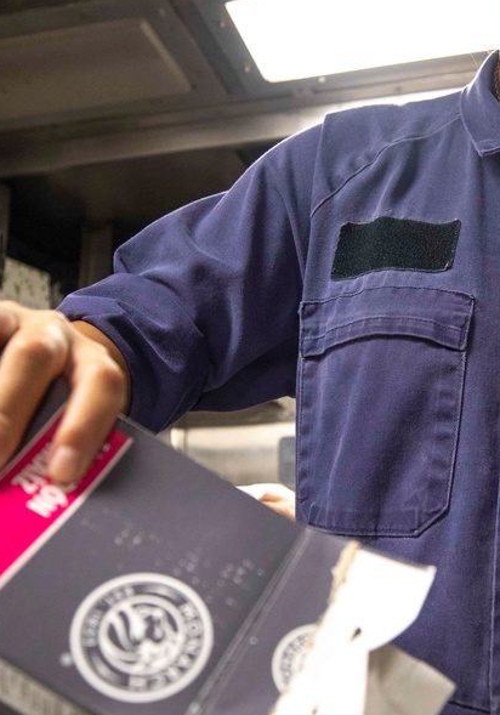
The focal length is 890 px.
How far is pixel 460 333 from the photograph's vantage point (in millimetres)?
940

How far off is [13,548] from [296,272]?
2.28 ft

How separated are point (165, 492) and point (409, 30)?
1939 millimetres

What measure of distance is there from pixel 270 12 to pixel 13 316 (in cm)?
179

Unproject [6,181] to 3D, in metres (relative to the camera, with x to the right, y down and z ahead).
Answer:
(-0.74, -0.54, 2.95)

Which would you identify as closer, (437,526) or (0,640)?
(0,640)

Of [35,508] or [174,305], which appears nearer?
[35,508]

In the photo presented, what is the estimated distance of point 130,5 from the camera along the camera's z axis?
87.4 inches

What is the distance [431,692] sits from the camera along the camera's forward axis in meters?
0.48

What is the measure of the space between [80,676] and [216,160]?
8.04 ft

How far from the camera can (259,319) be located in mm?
1090

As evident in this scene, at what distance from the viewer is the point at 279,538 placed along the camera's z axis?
0.52 metres

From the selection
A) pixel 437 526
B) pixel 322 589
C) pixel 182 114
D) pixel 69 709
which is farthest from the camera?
pixel 182 114

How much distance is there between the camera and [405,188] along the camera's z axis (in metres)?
1.06

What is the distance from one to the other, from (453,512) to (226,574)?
0.46 metres

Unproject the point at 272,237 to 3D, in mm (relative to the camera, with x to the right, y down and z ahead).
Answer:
(31, -141, 1088)

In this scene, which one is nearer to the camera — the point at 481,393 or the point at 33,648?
the point at 33,648

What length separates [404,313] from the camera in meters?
0.96

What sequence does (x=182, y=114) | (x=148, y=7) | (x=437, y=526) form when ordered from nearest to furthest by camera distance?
(x=437, y=526) < (x=148, y=7) < (x=182, y=114)

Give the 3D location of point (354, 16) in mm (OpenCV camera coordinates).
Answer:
(259, -809, 2178)

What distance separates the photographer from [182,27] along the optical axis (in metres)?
2.30

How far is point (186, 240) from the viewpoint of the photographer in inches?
42.1

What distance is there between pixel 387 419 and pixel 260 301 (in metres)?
0.24
